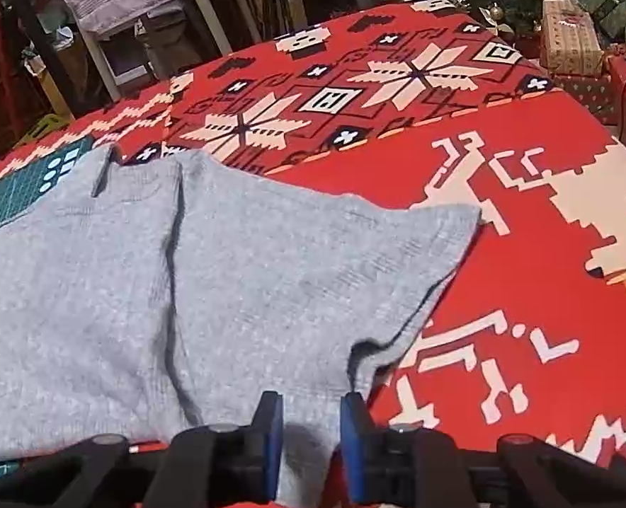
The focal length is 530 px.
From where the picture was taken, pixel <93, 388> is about 228 millimeters away.
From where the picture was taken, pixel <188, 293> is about 255 millimeters away.
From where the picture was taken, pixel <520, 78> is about 316 millimeters away.
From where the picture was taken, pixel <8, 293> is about 295 millimeters away.
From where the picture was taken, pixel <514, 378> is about 179 millimeters away.
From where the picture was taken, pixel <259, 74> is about 423 millimeters away.
